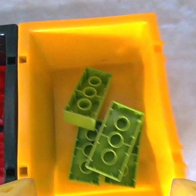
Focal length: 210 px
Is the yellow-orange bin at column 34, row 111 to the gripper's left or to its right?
Left

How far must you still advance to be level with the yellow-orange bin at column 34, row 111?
Approx. 8.8 centimetres

